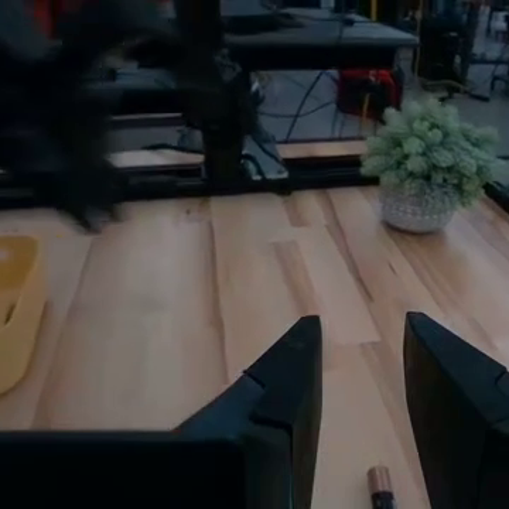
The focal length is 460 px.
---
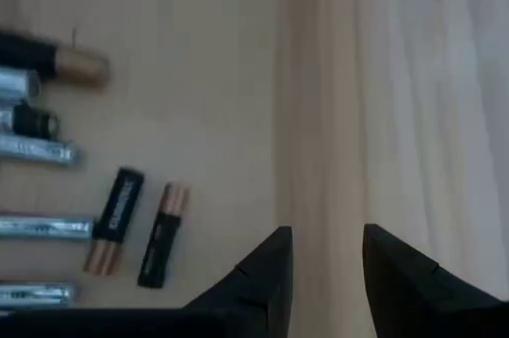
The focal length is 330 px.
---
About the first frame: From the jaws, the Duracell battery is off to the right as seen in the photo.
